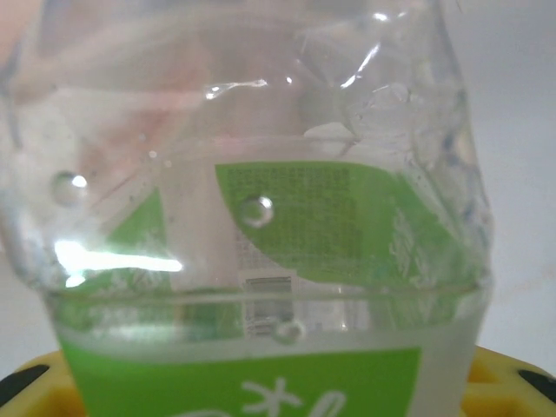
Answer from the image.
Operator: Depth estimate for point column 66, row 367, please. [mm]
Robot: 65 mm.
Operator: Depth comparison between point column 483, row 36 and point column 530, row 241: which is farther?
Robot: Point column 483, row 36.
Operator: Range to point column 521, row 133, in mm?
Robot: 338 mm.
Operator: I'm checking: point column 515, row 122 further than 520 mm from the camera? Write 1 for yes and 0 for no.
Robot: 0
Operator: Is point column 514, row 314 farther from the camera than point column 493, row 83? Write 1 for yes and 0 for no.
Robot: 0
Operator: How far is point column 66, row 367 to point column 521, row 133, in mm?
Robot: 409 mm.
